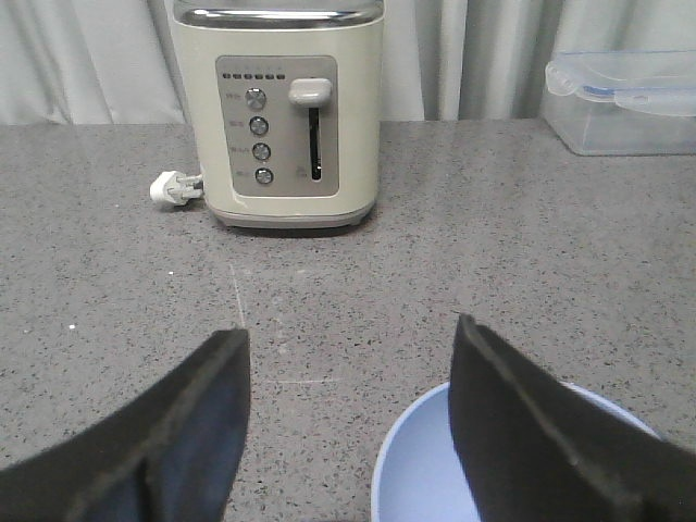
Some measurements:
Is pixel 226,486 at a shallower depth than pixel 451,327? yes
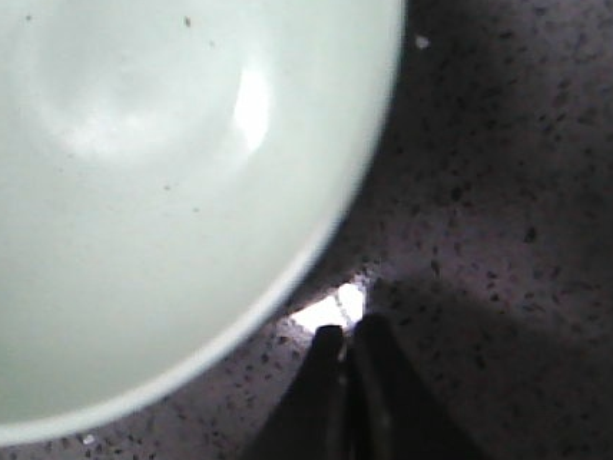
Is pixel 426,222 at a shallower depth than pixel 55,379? no
